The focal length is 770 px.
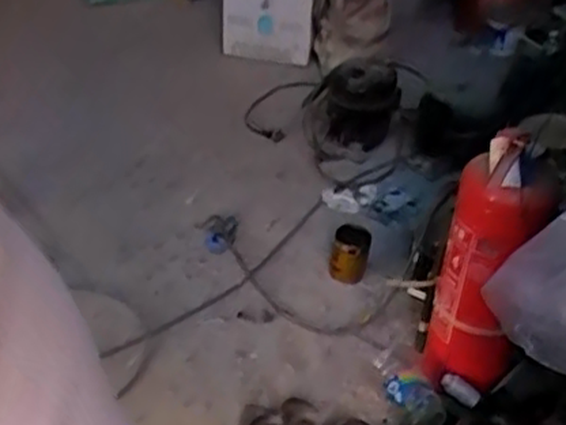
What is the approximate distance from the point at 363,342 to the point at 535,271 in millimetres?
597

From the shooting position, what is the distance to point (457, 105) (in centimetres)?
146.7

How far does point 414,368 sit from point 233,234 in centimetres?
40.9

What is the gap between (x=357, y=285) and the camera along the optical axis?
131.8cm

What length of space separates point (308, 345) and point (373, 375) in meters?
0.126

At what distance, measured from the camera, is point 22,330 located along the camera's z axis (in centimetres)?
20.7

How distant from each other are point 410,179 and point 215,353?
2.017ft

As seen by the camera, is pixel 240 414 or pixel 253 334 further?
pixel 253 334

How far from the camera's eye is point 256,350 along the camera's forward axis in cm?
121.5

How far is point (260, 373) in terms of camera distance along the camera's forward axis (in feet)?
3.931

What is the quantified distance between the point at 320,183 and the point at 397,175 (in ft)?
0.551

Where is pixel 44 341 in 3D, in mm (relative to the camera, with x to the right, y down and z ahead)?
(-67, 36, 216)

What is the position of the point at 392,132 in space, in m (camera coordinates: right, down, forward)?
(0.243, -0.176, 1.695)

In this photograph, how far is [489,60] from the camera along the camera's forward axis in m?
2.063

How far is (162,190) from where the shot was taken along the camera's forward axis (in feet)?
4.750

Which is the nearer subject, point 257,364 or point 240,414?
point 240,414

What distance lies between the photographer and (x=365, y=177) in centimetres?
153.7

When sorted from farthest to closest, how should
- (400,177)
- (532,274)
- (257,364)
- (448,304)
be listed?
(400,177) > (257,364) > (448,304) > (532,274)

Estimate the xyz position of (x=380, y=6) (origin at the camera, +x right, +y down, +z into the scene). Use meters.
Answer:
(0.227, -0.480, 1.781)

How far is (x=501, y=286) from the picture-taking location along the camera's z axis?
64.3 centimetres

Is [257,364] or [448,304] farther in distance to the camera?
[257,364]

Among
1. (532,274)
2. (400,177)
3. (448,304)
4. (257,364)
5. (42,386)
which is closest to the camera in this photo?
(42,386)

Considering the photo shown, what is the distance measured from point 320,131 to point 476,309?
70.8 cm
